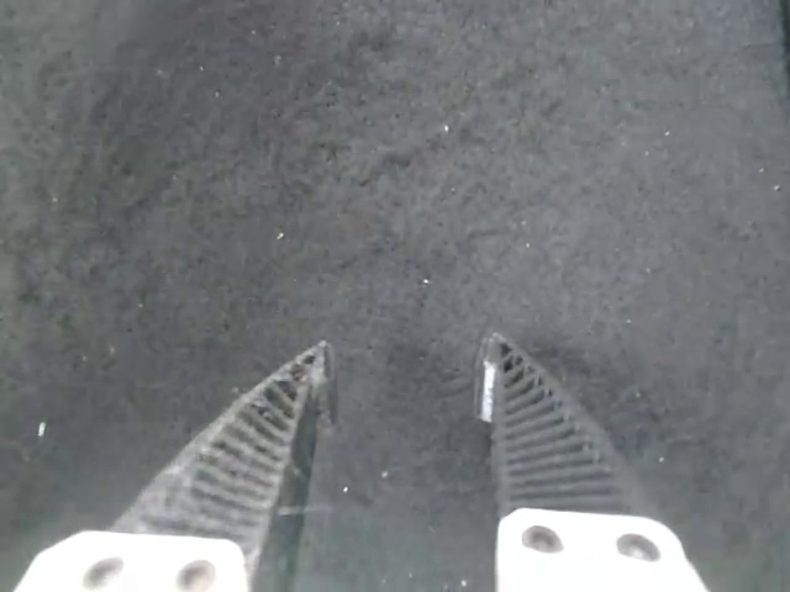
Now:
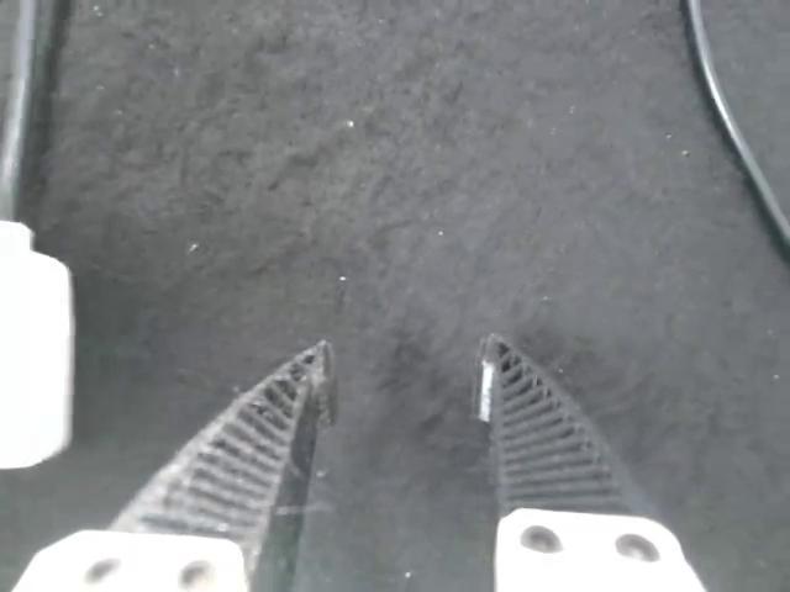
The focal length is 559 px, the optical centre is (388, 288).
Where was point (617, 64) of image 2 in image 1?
[716, 91]
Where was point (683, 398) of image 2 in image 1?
[753, 429]
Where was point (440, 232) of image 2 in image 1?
[525, 242]
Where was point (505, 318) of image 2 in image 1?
[584, 334]
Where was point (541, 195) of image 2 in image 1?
[630, 214]
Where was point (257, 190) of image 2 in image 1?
[347, 185]
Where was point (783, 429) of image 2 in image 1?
out of view
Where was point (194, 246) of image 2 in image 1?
[280, 234]
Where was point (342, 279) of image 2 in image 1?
[424, 280]
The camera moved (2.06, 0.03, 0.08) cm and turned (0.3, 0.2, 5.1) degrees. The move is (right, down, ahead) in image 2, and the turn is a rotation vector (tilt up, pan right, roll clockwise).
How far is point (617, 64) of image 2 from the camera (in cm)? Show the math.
In image 1: (716, 91)
Lens distortion: small
With the camera's turn undone = (716, 91) rotated by (-0.3, -0.2, -5.1) degrees = (694, 67)
Shift in x = 694 - 617 = 77 px
Pixels from centre = 694 - 388 = 306 px
Depth = (focal length * move right - pixels from centre * move ahead) / shift = (559 * 2.06 - 306 * 0.08) / 77 = (1151.54 - 24.48) / 77 = 1127.06 / 77 = 14.6 cm
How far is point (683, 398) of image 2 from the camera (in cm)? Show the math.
In image 1: (753, 429)
Lens distortion: small
With the camera's turn undone = (753, 429) rotated by (-0.3, -0.2, -5.1) degrees = (762, 399)
Shift in x = 762 - 683 = 79 px
Pixels from centre = 762 - 388 = 374 px
Depth = (focal length * move right - pixels from centre * move ahead) / shift = (559 * 2.06 - 374 * 0.08) / 79 = (1151.54 - 29.92) / 79 = 1121.62 / 79 = 14.2 cm
